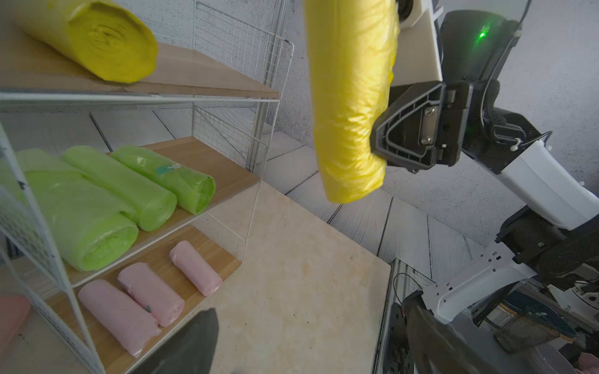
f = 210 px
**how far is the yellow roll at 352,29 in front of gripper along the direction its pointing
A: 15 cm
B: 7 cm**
B: 7 cm

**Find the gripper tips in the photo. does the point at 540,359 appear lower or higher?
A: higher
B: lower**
B: lower

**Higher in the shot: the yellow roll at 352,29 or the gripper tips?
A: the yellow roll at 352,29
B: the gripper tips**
A: the yellow roll at 352,29

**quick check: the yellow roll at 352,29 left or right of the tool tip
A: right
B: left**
A: right

